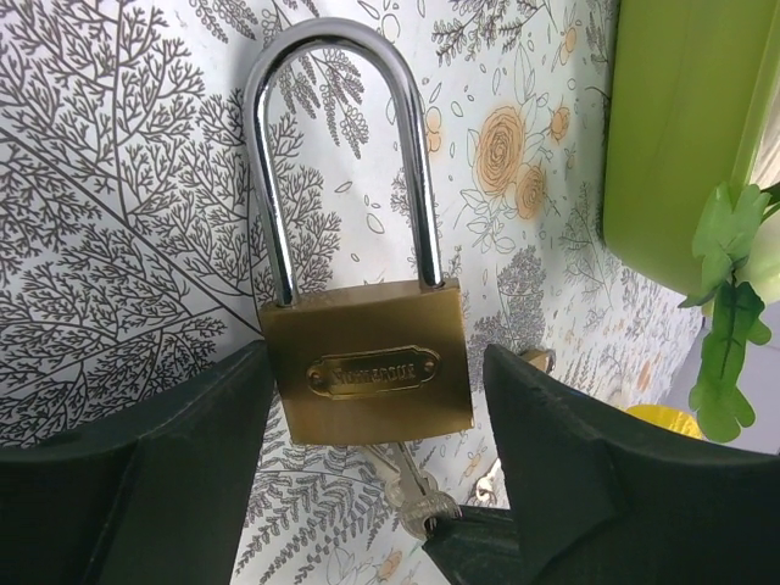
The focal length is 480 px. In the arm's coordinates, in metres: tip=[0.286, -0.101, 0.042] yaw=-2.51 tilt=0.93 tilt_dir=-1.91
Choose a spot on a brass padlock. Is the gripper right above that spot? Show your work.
Brass padlock: at (369, 362)
Spot straight below the gripper: (376, 354)
Offset right in the image ≈ -0.012 m
Offset up in the image ≈ 0.005 m
Image right, in the arm's axes = (cos(yaw), sin(yaw)) = (cos(-2.51), sin(-2.51)) = (-0.807, -0.590)
Image up, in the arm's axes = (-sin(yaw), cos(yaw)) = (0.590, -0.807)
Move = offset right · image right + offset up · image up = -0.012 · (-0.807, -0.590) + 0.005 · (0.590, -0.807) = (0.013, 0.003) m
Target = tip + move = (0.286, -0.101) + (0.013, 0.003) = (0.299, -0.098) m
Length of the move = √(0.013² + 0.003²) = 0.013 m
Lined up (within 0.02 m)? 0.013 < 0.02, so yes
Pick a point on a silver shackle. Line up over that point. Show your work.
Silver shackle: at (318, 33)
Spot straight below the gripper: (376, 354)
Offset right in the image ≈ -0.009 m
Offset up in the image ≈ 0.088 m
Image right, in the arm's axes = (cos(yaw), sin(yaw)) = (cos(-2.51), sin(-2.51)) = (-0.807, -0.590)
Image up, in the arm's axes = (-sin(yaw), cos(yaw)) = (0.590, -0.807)
Move = offset right · image right + offset up · image up = -0.009 · (-0.807, -0.590) + 0.088 · (0.590, -0.807) = (0.059, -0.066) m
Target = tip + move = (0.286, -0.101) + (0.059, -0.066) = (0.345, -0.167) m
Length of the move = √(0.059² + (-0.066)²) = 0.089 m
Lined up already (within 0.02 m)? 0.089 ≥ 0.02, so no
